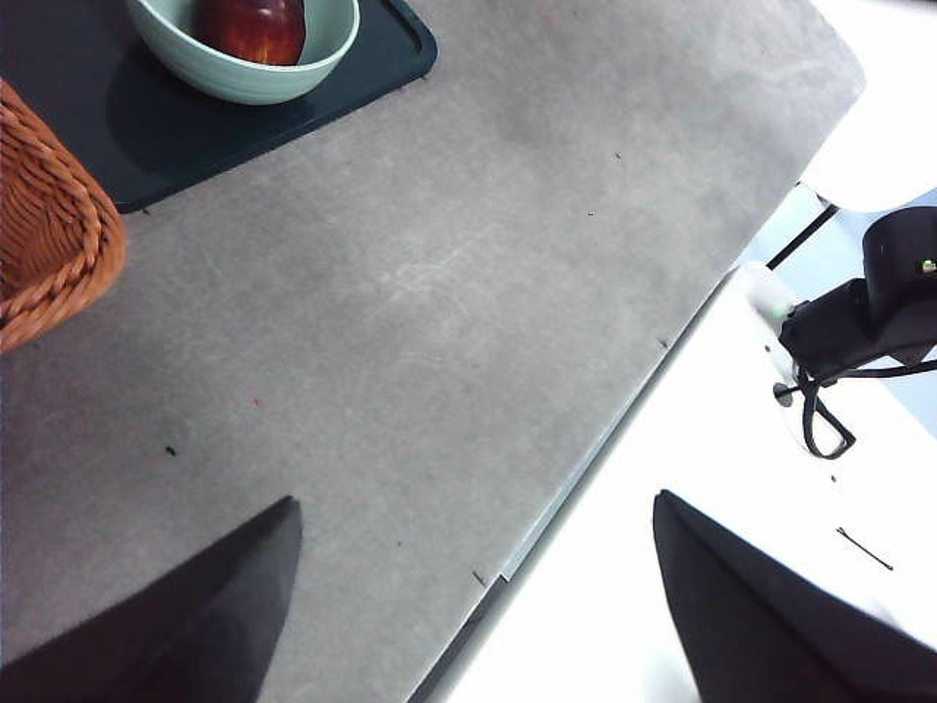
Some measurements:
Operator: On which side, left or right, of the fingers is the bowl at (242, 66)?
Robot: left
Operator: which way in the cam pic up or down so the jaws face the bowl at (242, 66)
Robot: up
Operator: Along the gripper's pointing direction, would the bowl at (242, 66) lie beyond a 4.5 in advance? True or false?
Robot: True
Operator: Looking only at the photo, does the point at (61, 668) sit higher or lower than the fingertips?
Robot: Lower
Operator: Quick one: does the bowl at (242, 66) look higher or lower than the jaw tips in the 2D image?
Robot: Higher
